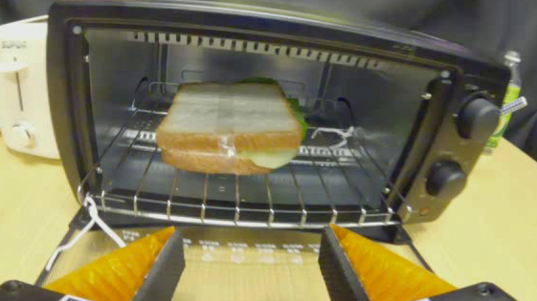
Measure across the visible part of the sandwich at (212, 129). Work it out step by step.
Actual span ~ 9.7 cm
Opposite edges: (157, 129), (304, 129)
Span in the image = 304 - 157 = 147 px
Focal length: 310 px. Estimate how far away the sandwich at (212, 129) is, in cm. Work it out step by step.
Depth = focal length * actual span / span in the image = 310 * 9.7 / 147 = 20.5 cm
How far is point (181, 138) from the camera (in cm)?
19.4
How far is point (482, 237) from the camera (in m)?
0.228
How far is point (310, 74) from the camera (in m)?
0.388
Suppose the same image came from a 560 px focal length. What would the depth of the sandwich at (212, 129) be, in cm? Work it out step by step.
Depth = focal length * actual span / span in the image = 560 * 9.7 / 147 = 37.0 cm
